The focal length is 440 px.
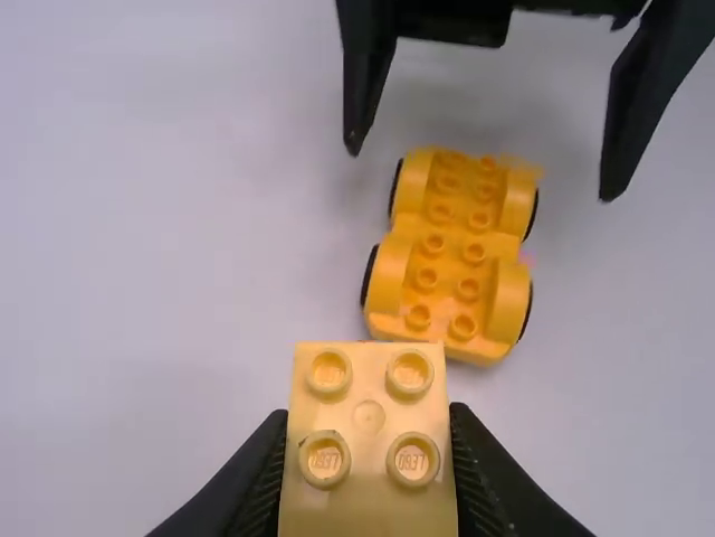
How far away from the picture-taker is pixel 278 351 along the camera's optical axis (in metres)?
0.171

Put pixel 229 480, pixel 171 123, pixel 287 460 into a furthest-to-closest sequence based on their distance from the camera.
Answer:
1. pixel 171 123
2. pixel 287 460
3. pixel 229 480

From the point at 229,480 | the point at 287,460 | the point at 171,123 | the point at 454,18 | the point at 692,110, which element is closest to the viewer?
the point at 229,480

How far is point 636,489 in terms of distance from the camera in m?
0.150

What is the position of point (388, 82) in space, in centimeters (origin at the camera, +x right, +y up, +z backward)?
(1.2, 11.2, -25.6)

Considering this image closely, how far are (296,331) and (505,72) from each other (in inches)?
8.09

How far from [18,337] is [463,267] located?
0.176 m

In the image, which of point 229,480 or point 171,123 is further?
point 171,123

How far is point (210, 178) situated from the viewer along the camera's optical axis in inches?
8.42

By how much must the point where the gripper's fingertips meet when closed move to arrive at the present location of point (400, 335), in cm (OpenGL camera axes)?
(1.1, 1.2, -6.0)

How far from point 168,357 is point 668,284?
21.5cm

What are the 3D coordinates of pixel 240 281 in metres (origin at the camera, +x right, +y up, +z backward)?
(-0.054, -0.004, -0.186)

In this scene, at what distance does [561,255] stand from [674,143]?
0.111 metres

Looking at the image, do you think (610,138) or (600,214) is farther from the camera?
(600,214)

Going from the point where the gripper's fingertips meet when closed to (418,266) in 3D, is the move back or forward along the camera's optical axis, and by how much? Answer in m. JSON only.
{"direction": "forward", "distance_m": 0.071}

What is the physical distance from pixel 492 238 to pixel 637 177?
0.359 ft

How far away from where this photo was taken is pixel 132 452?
15.0cm

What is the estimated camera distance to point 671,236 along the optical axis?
0.206 meters

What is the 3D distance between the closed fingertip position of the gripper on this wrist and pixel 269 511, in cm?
2.9

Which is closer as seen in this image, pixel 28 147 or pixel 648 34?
pixel 648 34

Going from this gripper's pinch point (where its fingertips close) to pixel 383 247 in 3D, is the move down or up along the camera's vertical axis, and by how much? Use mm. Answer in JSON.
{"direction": "up", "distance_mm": 43}

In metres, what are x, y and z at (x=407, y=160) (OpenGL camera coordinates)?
(0.017, 0.047, -0.182)

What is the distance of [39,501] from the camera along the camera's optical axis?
0.465 feet

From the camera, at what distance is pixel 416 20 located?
19.0 cm

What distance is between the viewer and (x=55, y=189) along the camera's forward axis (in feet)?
0.680

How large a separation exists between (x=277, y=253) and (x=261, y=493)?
0.136 metres

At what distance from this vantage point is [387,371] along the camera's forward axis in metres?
0.088
